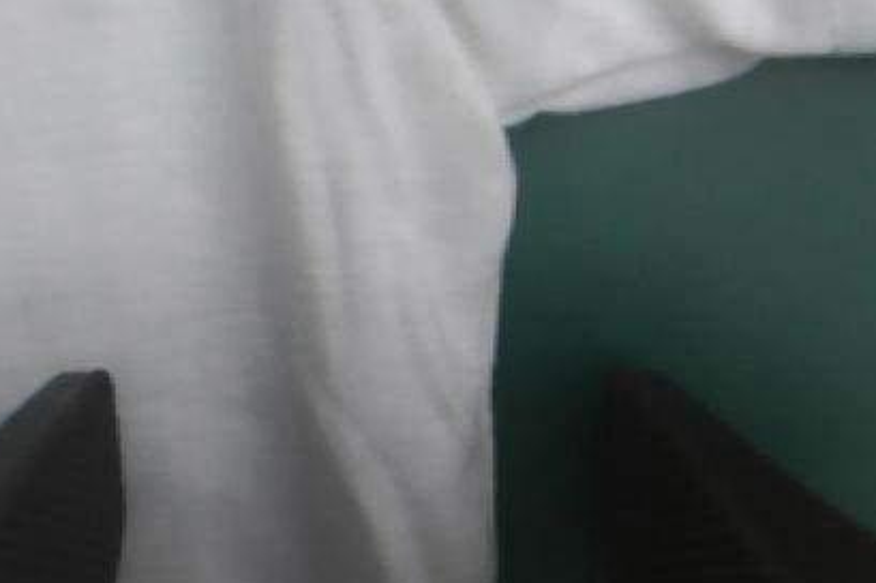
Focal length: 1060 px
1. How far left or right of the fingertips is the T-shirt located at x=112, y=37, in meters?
Left by 0.03 m.
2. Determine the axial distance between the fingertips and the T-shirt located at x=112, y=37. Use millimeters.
18 mm.
